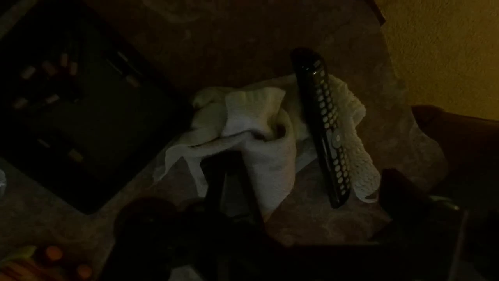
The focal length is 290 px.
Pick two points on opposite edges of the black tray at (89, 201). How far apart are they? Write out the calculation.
Physical size ~ 16.8 cm
Opposite edges: (14, 166), (128, 43)
Apparent size = sqrt((128 - 14)**2 + (166 - 43)**2) = 168 px
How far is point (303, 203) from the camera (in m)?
0.41
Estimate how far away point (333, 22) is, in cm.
35.7
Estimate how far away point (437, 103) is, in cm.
105.4
